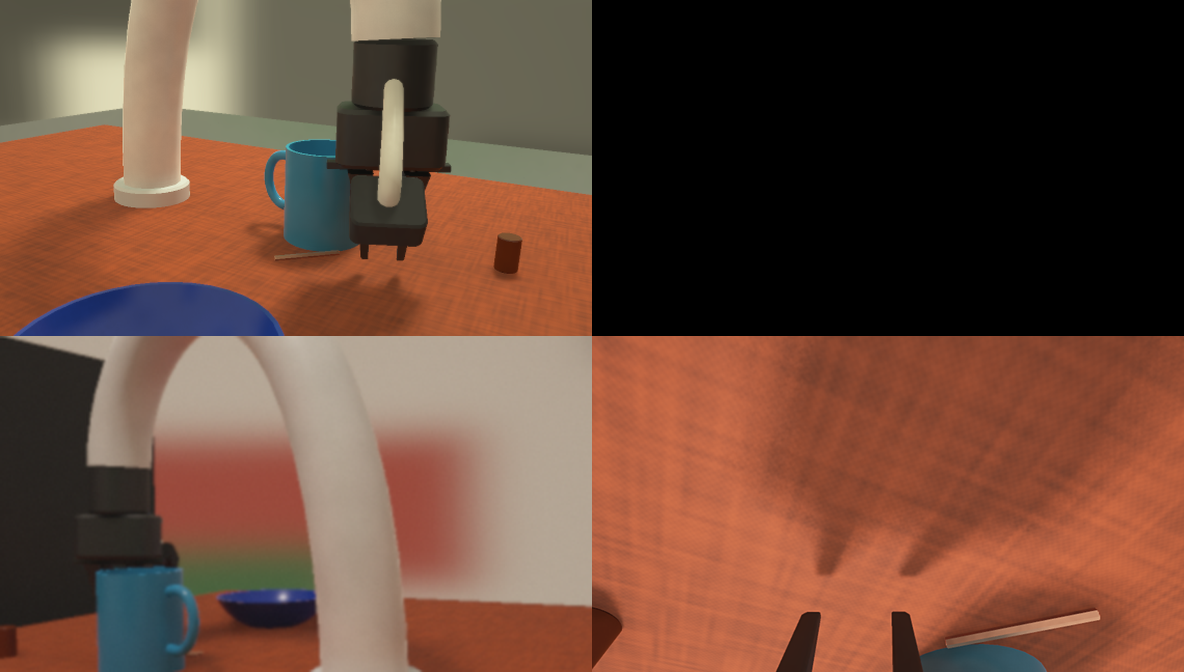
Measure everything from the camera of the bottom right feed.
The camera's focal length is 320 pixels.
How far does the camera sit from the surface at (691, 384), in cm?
7.8 cm
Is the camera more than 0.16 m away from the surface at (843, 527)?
Nope
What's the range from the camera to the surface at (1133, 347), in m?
0.073 m
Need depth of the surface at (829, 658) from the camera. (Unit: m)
0.150 m
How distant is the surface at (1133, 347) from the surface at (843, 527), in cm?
8.9 cm
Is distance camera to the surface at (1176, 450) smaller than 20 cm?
Yep
